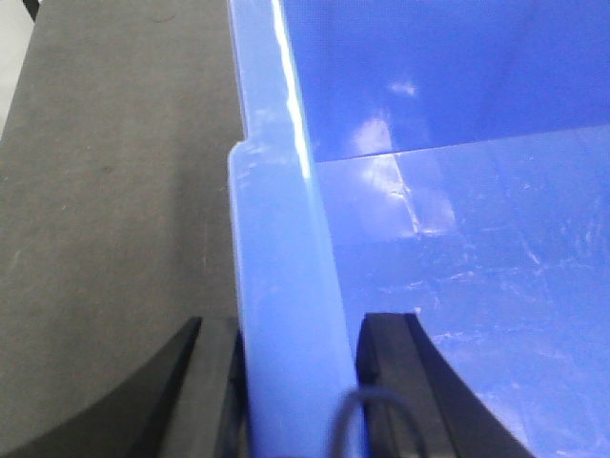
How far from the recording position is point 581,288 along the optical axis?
0.28 m

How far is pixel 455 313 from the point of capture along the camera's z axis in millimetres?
274

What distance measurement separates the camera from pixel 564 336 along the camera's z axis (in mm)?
268

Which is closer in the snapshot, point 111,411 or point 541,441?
point 111,411

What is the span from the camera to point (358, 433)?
84mm

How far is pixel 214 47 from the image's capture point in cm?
66.3

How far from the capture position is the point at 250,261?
0.10 m

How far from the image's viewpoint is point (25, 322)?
0.44 metres

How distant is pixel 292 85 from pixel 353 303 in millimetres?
170

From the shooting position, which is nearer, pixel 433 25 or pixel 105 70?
pixel 433 25

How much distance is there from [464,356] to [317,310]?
19.8cm

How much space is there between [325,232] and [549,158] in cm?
27.5

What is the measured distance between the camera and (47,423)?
39.3 cm

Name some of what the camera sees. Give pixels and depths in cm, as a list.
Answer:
- blue bin (285, 287): 9.8 cm

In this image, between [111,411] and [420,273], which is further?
[420,273]

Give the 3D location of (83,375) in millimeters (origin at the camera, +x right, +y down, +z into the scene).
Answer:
(-182, 143, 412)

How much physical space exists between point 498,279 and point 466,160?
0.09 m

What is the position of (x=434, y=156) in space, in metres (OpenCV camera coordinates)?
(0.097, -0.037, 0.328)
